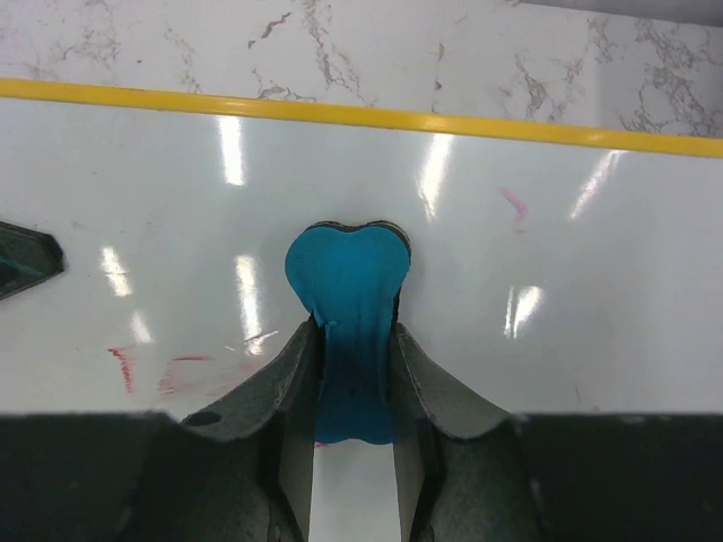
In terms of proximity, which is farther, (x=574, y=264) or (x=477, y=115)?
(x=477, y=115)

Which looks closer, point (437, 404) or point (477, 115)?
point (437, 404)

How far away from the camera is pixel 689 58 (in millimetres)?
323

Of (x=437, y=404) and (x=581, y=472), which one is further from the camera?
(x=437, y=404)

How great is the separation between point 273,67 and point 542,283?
0.821ft

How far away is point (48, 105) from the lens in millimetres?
144

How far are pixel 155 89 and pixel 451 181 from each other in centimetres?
25.3

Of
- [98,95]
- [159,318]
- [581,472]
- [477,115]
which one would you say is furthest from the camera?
[477,115]

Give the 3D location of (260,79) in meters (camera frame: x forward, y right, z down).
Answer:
(0.314, -0.071, -0.138)

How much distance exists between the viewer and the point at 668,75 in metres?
0.318

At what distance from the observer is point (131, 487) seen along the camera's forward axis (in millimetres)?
33

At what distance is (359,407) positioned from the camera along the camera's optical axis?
13.8cm

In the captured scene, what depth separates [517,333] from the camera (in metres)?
0.176

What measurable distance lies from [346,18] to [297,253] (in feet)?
0.888

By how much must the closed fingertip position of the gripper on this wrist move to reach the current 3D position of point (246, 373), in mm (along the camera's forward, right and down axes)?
(17, -40, 17)

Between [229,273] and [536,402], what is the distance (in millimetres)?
133

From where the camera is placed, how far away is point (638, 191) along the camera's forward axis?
160 mm

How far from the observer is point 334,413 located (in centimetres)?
13.8

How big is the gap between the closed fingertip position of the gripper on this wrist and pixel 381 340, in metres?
0.016

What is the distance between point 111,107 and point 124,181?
0.079 ft

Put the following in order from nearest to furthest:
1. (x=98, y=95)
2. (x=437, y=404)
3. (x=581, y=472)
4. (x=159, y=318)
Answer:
(x=581, y=472) → (x=437, y=404) → (x=98, y=95) → (x=159, y=318)

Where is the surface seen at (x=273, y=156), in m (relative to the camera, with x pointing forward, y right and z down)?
(0.153, -0.030, -0.040)

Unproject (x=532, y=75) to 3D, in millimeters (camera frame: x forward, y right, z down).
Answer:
(317, 125, -143)

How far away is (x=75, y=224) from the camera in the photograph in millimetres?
154

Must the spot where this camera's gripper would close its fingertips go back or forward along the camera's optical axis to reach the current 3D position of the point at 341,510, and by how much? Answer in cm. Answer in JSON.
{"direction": "forward", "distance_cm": 2.3}

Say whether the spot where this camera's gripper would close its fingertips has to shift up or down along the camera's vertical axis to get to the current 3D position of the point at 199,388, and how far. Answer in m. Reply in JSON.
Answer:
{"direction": "down", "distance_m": 0.024}

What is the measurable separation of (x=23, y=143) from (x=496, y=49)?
0.304 meters
